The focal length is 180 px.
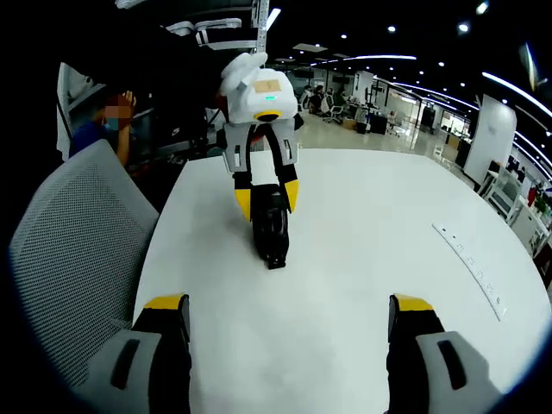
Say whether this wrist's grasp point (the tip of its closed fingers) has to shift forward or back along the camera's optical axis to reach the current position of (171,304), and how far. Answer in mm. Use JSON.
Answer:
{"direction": "back", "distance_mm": 43}

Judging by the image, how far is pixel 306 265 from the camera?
0.25 meters

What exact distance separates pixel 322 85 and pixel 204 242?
6264 mm

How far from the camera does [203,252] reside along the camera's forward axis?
25.6 cm

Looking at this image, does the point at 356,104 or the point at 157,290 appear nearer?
the point at 157,290

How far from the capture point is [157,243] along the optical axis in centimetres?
26.0

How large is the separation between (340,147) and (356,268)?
301.7 cm

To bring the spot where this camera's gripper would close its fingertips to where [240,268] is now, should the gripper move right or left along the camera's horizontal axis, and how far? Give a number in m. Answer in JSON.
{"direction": "left", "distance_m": 0.062}

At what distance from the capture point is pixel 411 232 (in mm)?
301

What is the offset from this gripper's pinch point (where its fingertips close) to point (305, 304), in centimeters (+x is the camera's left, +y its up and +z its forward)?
(-2.4, -5.1, 7.4)

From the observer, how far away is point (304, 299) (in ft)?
0.67

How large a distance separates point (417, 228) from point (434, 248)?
0.06 m

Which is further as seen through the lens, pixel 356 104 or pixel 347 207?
pixel 356 104

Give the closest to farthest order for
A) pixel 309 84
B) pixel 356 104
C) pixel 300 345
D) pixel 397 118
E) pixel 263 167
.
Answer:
pixel 300 345, pixel 263 167, pixel 356 104, pixel 397 118, pixel 309 84

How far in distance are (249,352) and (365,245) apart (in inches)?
9.17

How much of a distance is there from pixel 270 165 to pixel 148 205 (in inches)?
13.09

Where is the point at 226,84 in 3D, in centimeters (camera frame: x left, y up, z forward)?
(5.6, 12.7, 14.5)

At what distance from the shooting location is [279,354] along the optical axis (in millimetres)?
150

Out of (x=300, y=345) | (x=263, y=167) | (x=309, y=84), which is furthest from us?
(x=309, y=84)

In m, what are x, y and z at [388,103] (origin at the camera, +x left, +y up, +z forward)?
(-3.410, 3.503, 4.400)

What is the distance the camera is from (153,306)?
0.248 feet

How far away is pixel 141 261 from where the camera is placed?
0.810 feet

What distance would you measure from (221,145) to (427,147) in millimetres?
5818

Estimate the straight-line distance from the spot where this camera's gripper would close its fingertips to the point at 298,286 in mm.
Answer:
102

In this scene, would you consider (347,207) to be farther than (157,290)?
Yes

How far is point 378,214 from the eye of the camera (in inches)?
13.48

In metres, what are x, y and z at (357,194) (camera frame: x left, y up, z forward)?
(-0.173, 0.040, 0.397)
